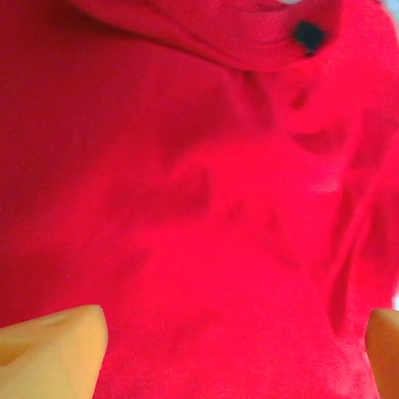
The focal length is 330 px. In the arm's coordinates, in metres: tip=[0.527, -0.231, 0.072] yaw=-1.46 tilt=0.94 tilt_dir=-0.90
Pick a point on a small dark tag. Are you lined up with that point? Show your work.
Small dark tag: pixel (307, 34)
Spot straight below the gripper: (134, 290)
Offset right in the image ~ 0.094 m
Offset up in the image ~ 0.126 m
Image right, in the arm's axes = (cos(yaw), sin(yaw)) = (cos(-1.46), sin(-1.46)) = (0.111, -0.994)
Image up, in the arm's axes = (-sin(yaw), cos(yaw)) = (0.994, 0.111)
Move = offset right * image right + offset up * image up = 0.094 * (0.111, -0.994) + 0.126 * (0.994, 0.111) = (0.136, -0.079) m
Goal = tip + move = (0.527, -0.231) + (0.136, -0.079) = (0.663, -0.310) m
Distance to move = sqrt(0.136**2 + (-0.079)**2) = 0.157 m
Lined up (within 0.02 m)? 0.157 >= 0.02, so no
